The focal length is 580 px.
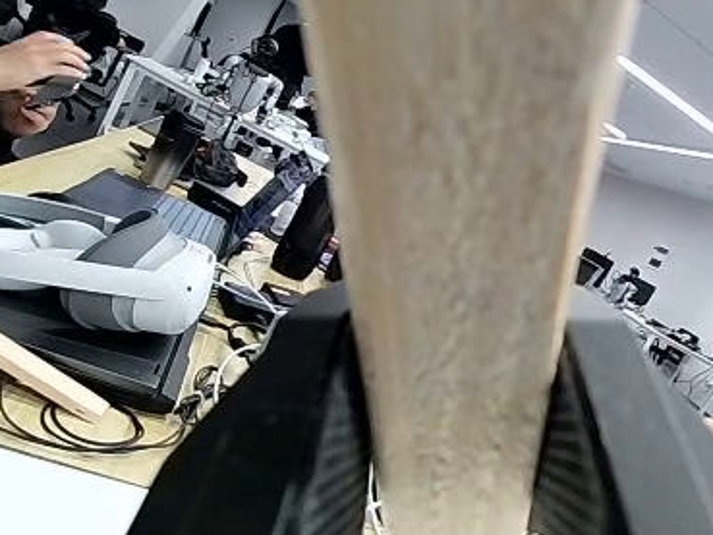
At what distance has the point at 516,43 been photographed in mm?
43

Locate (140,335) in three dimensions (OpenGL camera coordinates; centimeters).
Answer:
(-22.3, -7.2, -66.3)

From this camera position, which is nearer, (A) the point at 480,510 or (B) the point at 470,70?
(B) the point at 470,70

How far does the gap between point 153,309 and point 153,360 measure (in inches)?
2.41

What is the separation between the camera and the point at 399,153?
51 millimetres

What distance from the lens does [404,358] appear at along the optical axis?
6.5 centimetres

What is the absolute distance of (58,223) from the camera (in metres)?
0.679

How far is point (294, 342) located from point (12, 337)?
1.881 feet

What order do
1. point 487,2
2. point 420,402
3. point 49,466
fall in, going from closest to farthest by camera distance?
1. point 487,2
2. point 420,402
3. point 49,466

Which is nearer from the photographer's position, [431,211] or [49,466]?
[431,211]

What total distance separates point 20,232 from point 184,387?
0.747 ft

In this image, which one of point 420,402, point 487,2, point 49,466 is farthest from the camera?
point 49,466

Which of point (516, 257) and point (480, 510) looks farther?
point (480, 510)

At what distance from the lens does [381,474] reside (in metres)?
0.078

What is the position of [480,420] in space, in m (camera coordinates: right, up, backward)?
(0.015, -0.018, -0.068)

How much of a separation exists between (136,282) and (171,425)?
5.44 inches

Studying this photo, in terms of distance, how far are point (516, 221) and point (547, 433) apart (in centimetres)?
3.0

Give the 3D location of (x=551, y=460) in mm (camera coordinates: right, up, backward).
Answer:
(23, -23, -66)

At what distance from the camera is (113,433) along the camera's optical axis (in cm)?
53.9

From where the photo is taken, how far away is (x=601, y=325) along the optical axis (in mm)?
69

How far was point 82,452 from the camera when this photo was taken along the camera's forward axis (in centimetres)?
50.9

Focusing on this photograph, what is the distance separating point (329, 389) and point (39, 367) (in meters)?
0.543

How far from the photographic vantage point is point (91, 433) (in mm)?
528
